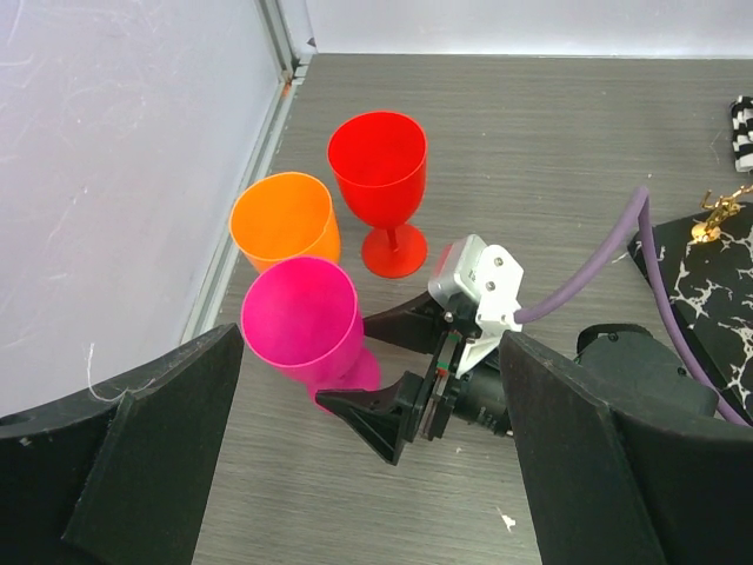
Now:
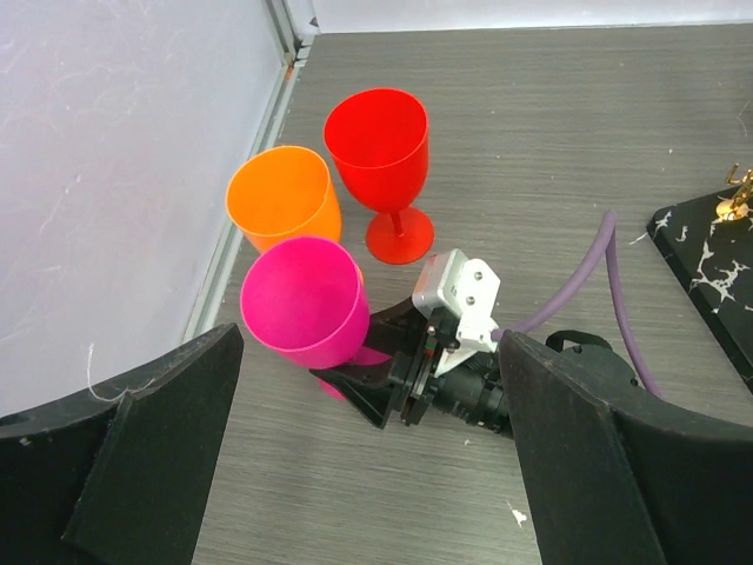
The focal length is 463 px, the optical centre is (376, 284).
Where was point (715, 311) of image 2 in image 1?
[691, 327]
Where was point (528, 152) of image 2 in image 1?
[517, 173]
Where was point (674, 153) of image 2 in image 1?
[653, 178]
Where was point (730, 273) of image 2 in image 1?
[704, 291]
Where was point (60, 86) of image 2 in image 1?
[73, 100]
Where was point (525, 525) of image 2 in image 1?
[514, 530]
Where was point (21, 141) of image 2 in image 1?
[35, 153]
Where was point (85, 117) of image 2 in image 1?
[94, 130]
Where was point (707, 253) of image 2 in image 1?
[683, 272]
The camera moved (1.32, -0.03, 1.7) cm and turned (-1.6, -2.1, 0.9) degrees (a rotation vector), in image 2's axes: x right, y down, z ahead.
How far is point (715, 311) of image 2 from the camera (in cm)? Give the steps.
Same point in image 1: (691, 327)
Lens distortion: small
Corrected for the turn = (691, 327) rotated by (1.6, 2.1, -0.9) degrees = (716, 310)
Disparity in x = 716 - 715 = 1 px, too small to triangulate
Estimated depth ~ 40.0 cm
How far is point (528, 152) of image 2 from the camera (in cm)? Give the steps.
Same point in image 1: (517, 173)
Lens distortion: small
Corrected for the turn = (517, 173) rotated by (1.6, 2.1, -0.9) degrees = (535, 155)
Disparity in x = 535 - 528 = 7 px, too small to triangulate
Estimated depth ~ 53.2 cm
